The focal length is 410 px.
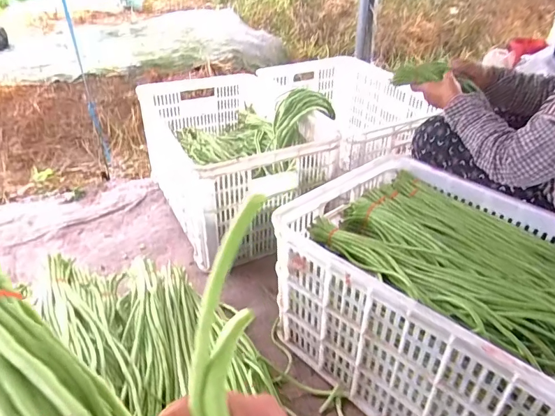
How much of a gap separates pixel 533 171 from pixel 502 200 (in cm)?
9.6

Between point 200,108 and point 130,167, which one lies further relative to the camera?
point 130,167

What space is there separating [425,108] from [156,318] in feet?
3.353

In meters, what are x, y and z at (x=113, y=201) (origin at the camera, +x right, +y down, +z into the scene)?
(-0.547, -0.022, 1.357)

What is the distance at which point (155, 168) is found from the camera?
1.347 m

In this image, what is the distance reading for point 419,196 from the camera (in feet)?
2.946

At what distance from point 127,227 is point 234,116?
54.2 centimetres

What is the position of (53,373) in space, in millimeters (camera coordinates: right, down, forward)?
(-138, 102, 250)

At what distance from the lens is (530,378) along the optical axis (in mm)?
490

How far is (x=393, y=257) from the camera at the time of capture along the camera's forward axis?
71.2 cm

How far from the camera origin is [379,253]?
72.1cm

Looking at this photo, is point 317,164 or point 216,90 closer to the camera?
point 317,164

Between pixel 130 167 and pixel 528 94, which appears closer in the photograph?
pixel 528 94

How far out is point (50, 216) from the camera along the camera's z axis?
1309 mm

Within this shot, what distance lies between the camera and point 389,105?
1467mm

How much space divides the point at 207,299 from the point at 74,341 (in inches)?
21.47

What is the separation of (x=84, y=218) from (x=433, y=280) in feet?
3.513

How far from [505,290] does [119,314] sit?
694 mm

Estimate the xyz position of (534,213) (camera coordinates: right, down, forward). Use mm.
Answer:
(517, 11, 818)

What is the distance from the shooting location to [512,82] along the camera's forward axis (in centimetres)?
97.9

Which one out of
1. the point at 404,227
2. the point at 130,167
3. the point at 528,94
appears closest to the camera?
the point at 404,227

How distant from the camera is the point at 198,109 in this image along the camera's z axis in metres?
1.402

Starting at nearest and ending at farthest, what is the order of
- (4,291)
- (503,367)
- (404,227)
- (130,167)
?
1. (4,291)
2. (503,367)
3. (404,227)
4. (130,167)
